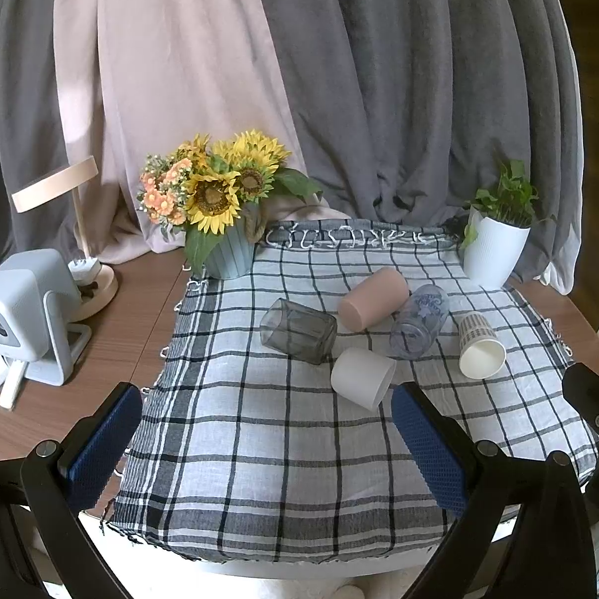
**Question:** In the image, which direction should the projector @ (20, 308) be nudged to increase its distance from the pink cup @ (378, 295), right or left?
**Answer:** left

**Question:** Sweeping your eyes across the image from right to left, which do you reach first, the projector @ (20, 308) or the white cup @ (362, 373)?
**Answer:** the white cup

